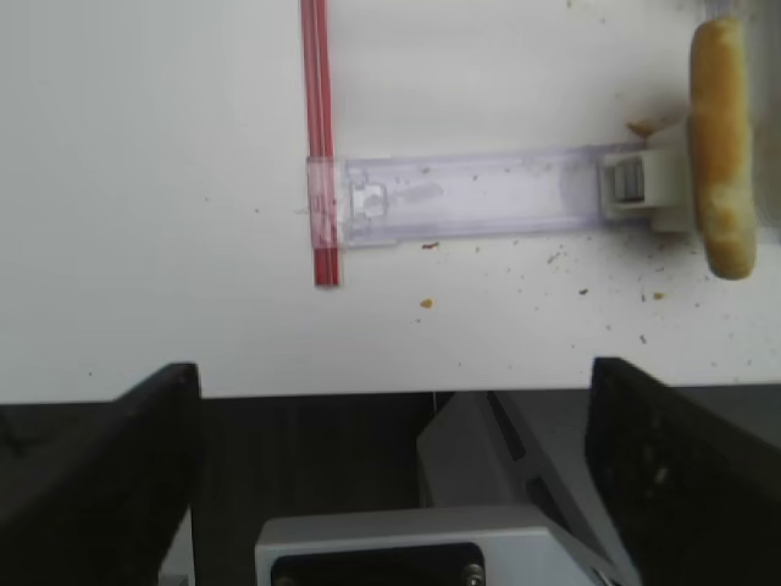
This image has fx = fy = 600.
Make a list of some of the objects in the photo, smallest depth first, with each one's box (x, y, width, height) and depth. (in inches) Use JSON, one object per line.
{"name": "brown crumb", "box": [626, 120, 33, 19], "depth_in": 9.8}
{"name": "clear plastic strip", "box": [309, 144, 330, 104], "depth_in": 10.0}

